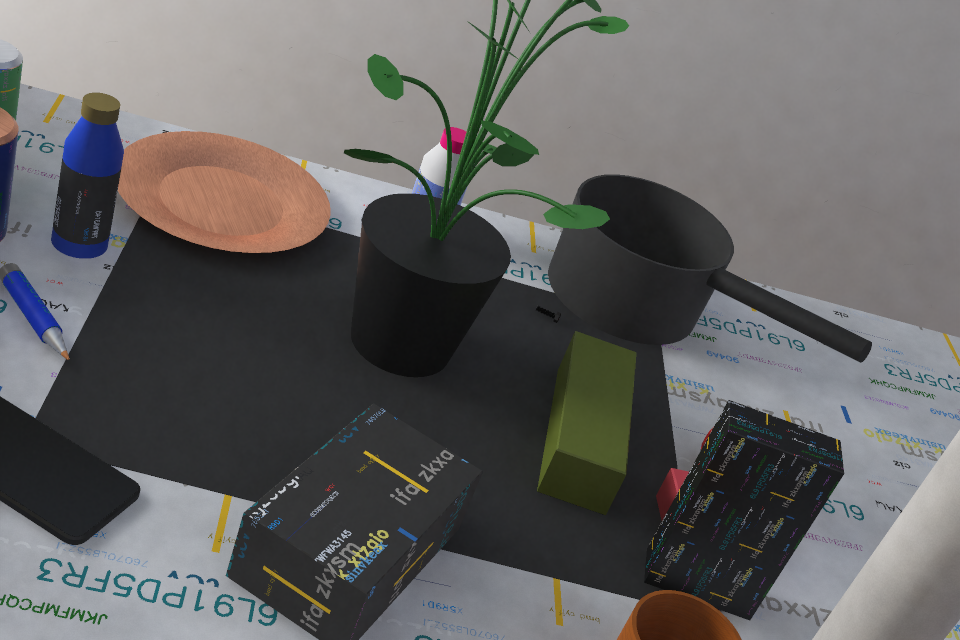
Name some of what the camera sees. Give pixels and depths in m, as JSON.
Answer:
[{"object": "plate", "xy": [223, 192], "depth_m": 1.259}, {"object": "box", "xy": [352, 525], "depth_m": 0.866}]

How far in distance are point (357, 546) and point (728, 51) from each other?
3.065 ft

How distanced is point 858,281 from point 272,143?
812mm

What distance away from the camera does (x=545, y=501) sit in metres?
1.046

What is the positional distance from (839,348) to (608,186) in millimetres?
312

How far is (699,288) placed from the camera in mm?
1256

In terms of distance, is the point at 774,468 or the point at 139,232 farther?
the point at 139,232

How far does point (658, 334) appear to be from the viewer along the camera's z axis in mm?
1278

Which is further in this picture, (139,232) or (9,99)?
(139,232)

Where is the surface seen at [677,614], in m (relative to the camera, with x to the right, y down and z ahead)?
(0.139, 0.207, 0.898)

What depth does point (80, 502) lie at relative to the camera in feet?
2.901

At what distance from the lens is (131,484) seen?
912mm

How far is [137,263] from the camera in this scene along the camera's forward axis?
3.714 feet

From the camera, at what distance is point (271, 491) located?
34.18 inches

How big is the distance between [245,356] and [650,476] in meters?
0.364

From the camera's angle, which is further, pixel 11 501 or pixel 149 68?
pixel 149 68

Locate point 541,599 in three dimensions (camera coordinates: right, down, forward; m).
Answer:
(0.046, 0.210, 0.957)

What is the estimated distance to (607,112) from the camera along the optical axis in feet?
5.260
